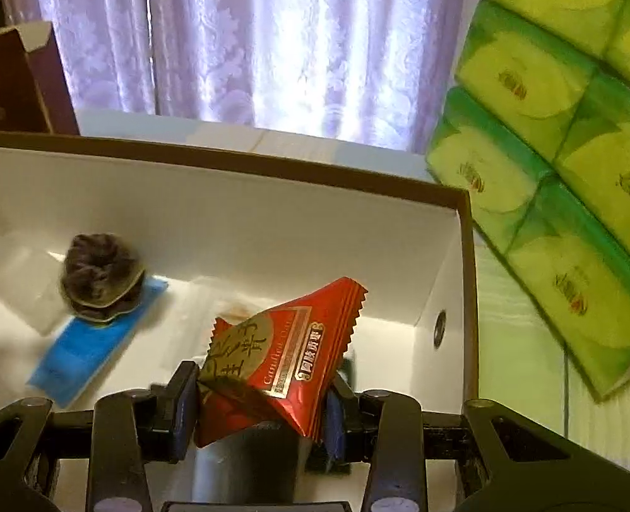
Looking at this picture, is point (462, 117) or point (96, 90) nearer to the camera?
point (462, 117)

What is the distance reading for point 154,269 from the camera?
0.303m

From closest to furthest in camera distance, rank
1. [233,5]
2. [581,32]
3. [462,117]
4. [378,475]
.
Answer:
[378,475]
[581,32]
[462,117]
[233,5]

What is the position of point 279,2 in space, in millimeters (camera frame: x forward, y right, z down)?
(1058, -74, -650)

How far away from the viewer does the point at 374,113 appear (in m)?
1.262

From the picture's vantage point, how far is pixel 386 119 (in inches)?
50.00

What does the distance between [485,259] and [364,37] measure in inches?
37.24

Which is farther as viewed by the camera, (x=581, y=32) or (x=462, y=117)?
(x=462, y=117)

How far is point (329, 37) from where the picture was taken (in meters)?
1.115

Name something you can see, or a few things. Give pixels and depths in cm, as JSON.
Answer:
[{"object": "dark scrunchie", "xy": [100, 271], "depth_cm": 26.1}, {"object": "red snack packet", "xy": [281, 359], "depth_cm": 11.2}, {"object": "blue packet", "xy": [93, 353], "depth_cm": 24.7}]

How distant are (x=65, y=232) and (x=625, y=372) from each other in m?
0.389

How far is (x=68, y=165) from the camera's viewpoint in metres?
0.253

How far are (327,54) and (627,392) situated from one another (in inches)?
43.53

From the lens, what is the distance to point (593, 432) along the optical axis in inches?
9.52

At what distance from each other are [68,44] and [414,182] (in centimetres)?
136.3

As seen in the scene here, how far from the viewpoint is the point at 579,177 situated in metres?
0.269

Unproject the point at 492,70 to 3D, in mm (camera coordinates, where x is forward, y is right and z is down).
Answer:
(324, 143, -143)

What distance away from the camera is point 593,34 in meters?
0.233
